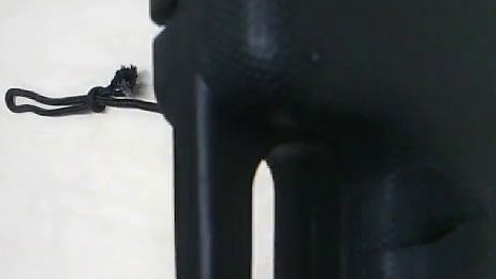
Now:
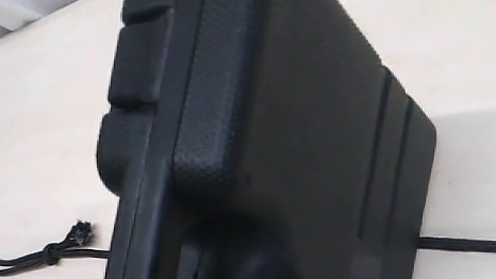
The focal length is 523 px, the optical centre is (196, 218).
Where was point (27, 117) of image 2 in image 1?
out of view
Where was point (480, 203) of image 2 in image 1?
out of view
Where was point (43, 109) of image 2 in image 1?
out of view
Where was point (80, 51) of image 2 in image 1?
out of view
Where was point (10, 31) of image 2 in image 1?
out of view
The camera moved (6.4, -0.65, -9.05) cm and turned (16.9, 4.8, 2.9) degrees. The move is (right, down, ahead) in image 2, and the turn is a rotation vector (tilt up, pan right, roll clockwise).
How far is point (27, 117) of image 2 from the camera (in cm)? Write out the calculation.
In image 1: out of view, so can't triangulate
Depth ≈ 58.1 cm
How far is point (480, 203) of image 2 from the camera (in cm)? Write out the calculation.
In image 1: out of view, so can't triangulate
Depth ≈ 30.0 cm
